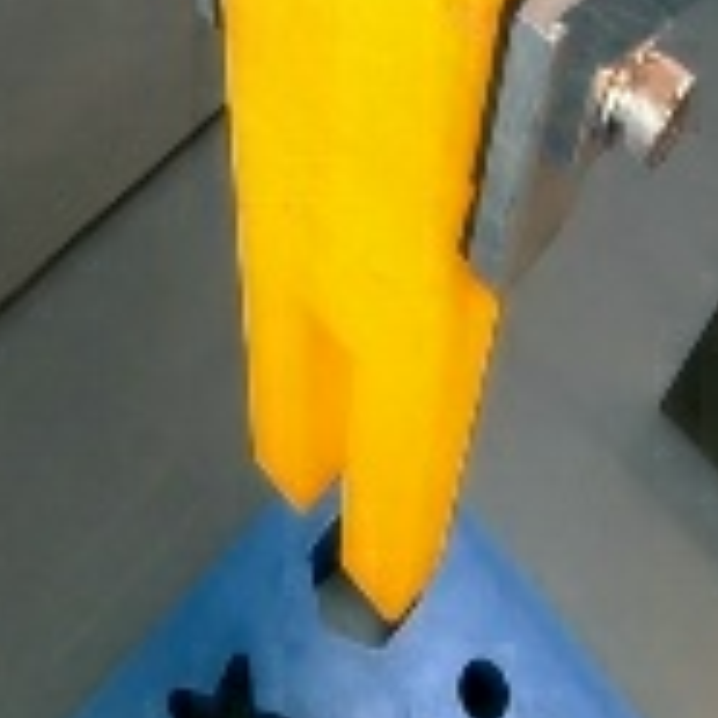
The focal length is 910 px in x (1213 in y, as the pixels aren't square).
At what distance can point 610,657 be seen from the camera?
401 millimetres

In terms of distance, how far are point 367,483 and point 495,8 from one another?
10.9 centimetres

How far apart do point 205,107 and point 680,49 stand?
0.29 m

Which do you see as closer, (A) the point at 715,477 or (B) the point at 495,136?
(B) the point at 495,136

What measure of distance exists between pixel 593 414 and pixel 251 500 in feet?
0.55

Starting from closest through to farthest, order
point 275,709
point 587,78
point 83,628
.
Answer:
point 587,78 → point 275,709 → point 83,628

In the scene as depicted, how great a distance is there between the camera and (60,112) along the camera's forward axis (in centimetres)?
43.4

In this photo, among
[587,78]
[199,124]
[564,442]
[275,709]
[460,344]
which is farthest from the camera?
[199,124]

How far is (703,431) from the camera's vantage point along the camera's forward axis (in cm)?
43.7

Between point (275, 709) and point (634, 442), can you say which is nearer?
point (275, 709)

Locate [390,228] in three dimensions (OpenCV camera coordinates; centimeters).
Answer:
(0.5, -1.6, 14.5)

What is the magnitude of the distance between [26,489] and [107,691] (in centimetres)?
10.7

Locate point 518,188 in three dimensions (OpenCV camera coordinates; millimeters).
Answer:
(21, -17, 120)

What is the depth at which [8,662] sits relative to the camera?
1.224ft

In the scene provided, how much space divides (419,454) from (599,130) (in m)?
0.08

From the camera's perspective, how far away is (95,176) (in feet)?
1.47

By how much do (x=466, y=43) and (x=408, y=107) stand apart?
0.01 metres

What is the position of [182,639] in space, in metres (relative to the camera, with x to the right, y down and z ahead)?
(-0.065, 0.077, 0.335)

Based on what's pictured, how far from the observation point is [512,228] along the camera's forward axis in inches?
4.92

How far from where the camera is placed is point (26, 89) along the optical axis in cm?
42.2

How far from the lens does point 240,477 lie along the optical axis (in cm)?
41.4

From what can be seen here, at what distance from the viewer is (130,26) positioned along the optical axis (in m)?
0.45

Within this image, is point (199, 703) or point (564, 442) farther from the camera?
point (564, 442)
